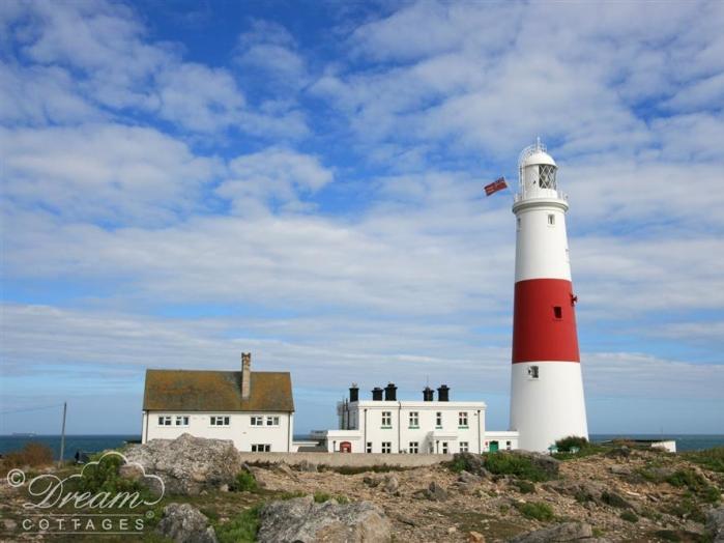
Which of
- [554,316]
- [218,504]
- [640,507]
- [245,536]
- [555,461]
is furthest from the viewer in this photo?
[554,316]

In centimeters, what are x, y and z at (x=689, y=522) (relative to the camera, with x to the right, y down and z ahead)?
(1014, 778, 2235)

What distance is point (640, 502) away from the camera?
24.4m

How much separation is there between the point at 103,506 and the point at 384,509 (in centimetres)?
764

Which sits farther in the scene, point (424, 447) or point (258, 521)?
point (424, 447)

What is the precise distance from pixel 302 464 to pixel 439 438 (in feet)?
52.8

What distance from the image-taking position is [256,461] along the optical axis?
3416 cm

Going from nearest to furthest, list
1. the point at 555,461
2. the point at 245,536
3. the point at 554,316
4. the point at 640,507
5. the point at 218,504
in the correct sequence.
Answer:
1. the point at 245,536
2. the point at 218,504
3. the point at 640,507
4. the point at 555,461
5. the point at 554,316

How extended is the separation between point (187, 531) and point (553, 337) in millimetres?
25258

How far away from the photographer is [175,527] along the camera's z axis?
16.8 meters

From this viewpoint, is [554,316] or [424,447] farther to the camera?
[424,447]

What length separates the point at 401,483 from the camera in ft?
84.2

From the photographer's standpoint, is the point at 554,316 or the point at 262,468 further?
the point at 554,316

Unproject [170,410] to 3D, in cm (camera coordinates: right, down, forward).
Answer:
(-1136, 826, 4279)

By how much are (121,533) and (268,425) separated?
27256mm

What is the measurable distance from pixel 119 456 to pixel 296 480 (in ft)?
22.9

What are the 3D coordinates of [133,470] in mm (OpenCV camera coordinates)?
(-6652, 5796, 20973)

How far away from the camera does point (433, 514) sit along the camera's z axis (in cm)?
2023

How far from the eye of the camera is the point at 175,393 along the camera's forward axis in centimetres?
4379

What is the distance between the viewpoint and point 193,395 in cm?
4388

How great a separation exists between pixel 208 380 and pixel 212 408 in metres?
2.59

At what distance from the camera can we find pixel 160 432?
4266 centimetres

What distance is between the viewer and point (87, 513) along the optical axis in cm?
1841
